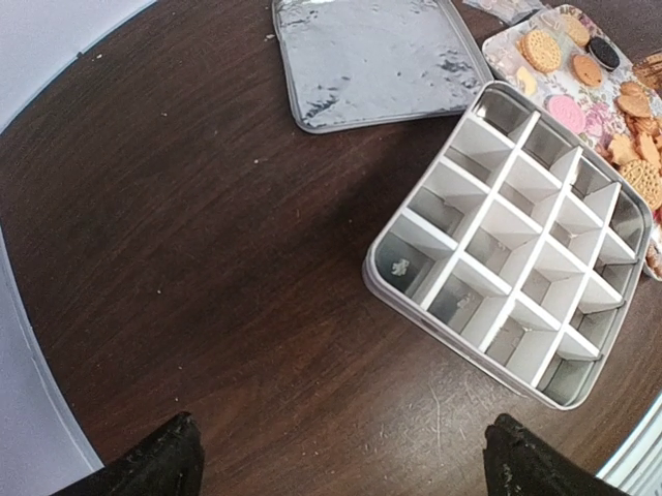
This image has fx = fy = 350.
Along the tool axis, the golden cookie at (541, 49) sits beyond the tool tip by 27.1 cm.
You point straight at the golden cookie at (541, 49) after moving 19.9 cm right and 16.9 cm up.
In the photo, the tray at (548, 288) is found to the right of the gripper.
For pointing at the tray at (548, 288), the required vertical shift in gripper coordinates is down.
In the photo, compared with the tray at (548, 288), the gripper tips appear lower.
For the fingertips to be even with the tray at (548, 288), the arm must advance 15.0 cm.
